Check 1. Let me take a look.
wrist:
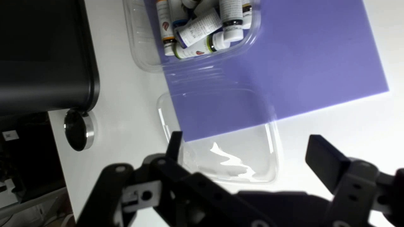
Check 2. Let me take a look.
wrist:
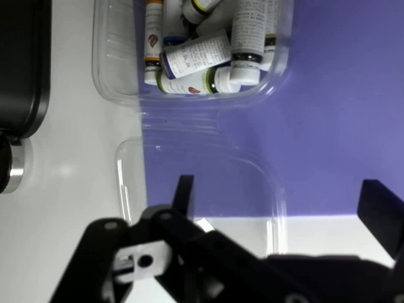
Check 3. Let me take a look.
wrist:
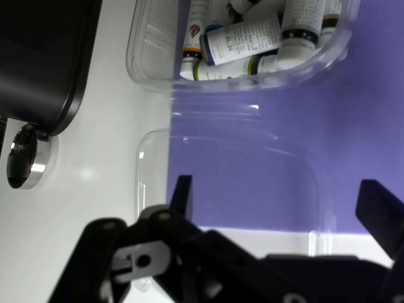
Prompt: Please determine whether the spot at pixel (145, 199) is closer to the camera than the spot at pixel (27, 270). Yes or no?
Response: yes

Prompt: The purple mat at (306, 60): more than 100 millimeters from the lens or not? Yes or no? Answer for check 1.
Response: yes

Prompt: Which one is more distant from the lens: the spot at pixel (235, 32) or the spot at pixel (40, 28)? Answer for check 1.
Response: the spot at pixel (40, 28)

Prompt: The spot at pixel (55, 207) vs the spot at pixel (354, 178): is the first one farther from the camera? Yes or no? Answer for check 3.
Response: yes

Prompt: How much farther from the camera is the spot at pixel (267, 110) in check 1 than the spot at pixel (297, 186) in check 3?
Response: 74 millimeters

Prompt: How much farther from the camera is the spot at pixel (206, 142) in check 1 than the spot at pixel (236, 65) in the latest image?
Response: 114 millimeters

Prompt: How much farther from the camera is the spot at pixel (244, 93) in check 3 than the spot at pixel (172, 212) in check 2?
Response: 133 millimeters

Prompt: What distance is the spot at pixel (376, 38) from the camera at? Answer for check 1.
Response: 219 millimeters

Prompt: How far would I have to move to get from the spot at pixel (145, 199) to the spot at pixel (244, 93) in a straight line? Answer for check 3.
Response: 143 millimeters

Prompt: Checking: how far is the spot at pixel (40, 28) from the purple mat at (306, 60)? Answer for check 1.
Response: 443 millimeters

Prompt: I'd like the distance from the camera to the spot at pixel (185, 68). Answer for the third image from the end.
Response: 345 millimeters

